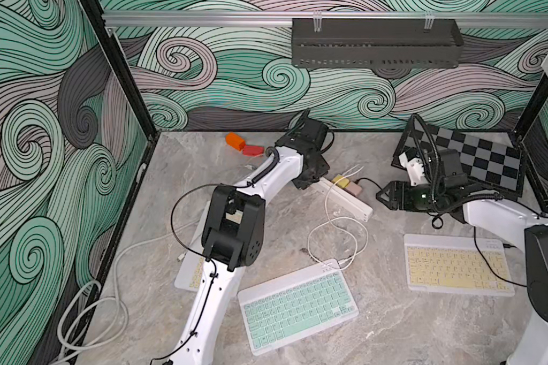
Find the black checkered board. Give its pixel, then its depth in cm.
(494, 162), 110.9 cm
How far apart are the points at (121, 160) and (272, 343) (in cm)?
67.1
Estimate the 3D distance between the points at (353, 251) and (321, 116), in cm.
47.3
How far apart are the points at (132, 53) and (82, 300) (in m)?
0.648
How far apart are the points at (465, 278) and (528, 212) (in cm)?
39.3
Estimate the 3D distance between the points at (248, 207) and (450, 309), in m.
0.540
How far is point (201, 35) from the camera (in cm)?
102.8
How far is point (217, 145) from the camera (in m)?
1.209
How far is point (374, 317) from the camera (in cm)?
86.9
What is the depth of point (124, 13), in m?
0.965
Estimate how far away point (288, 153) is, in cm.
79.4
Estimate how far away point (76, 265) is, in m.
0.910
